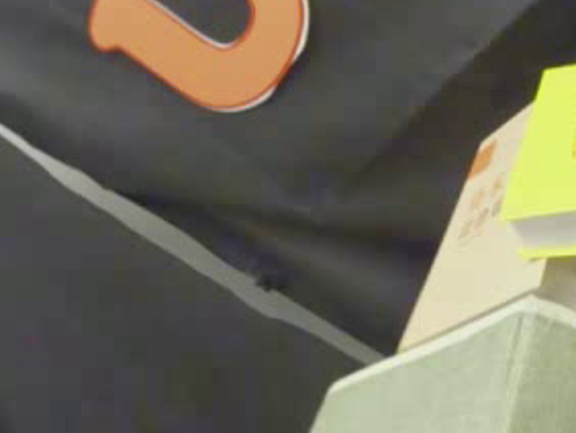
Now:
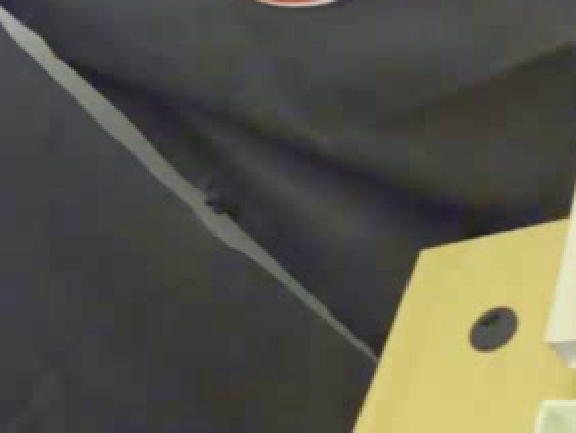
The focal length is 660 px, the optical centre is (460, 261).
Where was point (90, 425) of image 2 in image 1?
out of view
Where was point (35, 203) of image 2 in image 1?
[113, 305]
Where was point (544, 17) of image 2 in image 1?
[421, 62]
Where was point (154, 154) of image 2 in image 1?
[206, 248]
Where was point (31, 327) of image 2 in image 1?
[127, 406]
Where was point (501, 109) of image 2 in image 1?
[433, 150]
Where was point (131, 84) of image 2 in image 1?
[165, 196]
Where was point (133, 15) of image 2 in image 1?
[142, 141]
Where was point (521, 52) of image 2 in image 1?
[420, 97]
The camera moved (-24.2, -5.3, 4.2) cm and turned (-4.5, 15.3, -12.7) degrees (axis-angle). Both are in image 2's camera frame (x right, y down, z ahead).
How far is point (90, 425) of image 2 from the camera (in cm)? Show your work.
Same point in image 1: out of view, so can't triangulate
Depth by eye ≈ 77.3 cm
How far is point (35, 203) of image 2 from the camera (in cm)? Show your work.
Same point in image 1: (113, 305)
Lens distortion: too large to triangulate
Depth by eye ≈ 77.4 cm
